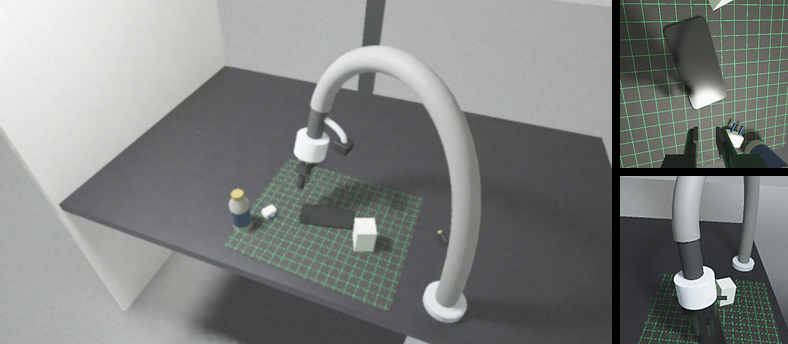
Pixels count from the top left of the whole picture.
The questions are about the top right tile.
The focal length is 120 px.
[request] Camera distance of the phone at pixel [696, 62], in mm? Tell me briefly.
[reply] Maybe 204 millimeters.
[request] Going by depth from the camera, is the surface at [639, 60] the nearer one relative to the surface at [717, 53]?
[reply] Yes
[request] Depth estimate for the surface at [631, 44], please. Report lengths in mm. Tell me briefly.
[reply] I'd say 182 millimeters.
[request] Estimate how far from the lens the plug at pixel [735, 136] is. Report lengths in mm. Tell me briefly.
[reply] About 236 millimeters.
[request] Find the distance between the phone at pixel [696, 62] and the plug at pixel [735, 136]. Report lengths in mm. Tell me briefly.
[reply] I get 158 millimeters.
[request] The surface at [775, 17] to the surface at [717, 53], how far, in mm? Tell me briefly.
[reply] About 130 millimeters.
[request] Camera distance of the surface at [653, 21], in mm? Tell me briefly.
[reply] Depth: 184 millimeters.
